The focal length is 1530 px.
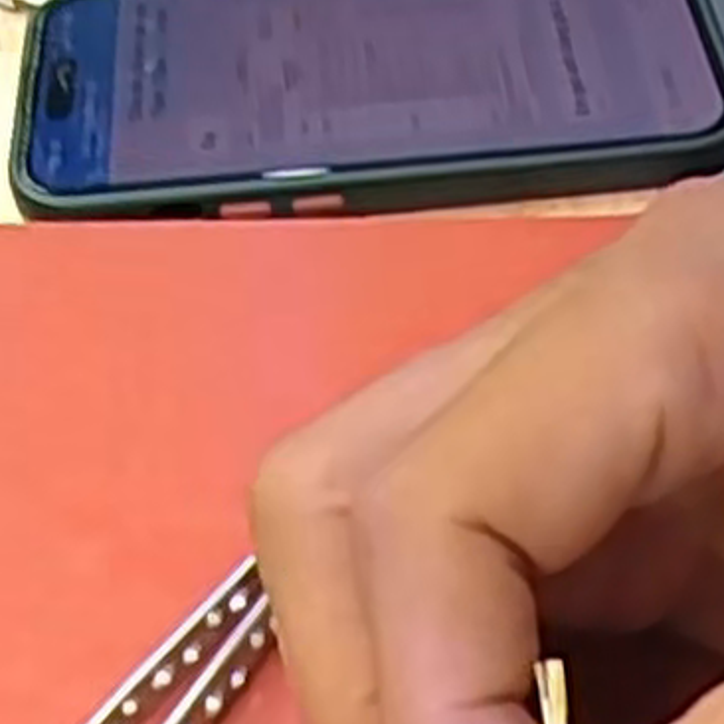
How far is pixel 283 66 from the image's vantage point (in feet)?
1.058

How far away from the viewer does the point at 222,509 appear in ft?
0.807

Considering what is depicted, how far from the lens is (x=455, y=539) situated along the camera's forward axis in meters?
0.153

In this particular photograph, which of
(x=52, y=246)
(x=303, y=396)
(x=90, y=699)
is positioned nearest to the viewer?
(x=90, y=699)

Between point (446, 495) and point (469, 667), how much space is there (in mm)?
17

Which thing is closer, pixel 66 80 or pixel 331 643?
pixel 331 643

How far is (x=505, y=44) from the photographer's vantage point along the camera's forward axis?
1.049 feet

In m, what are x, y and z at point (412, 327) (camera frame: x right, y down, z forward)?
(0.009, -0.006, 0.275)

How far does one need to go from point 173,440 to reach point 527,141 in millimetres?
98

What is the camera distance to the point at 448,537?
152mm

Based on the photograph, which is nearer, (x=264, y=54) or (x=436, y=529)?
(x=436, y=529)

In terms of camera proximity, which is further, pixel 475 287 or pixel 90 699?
pixel 475 287

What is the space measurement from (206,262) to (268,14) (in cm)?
7.1

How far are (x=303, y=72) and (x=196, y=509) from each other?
11.3 centimetres

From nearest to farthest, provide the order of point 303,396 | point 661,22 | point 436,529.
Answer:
point 436,529 < point 303,396 < point 661,22

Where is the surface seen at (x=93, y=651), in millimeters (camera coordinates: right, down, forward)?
(-40, 43, 228)

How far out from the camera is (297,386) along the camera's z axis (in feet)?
0.867

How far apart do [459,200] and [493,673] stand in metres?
0.164

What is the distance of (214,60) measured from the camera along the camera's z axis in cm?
32.5

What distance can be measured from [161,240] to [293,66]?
0.054 metres

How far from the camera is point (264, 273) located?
0.943 ft

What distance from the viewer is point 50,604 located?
0.235 metres

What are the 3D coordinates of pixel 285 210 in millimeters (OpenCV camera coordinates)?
(-15, -30, 299)
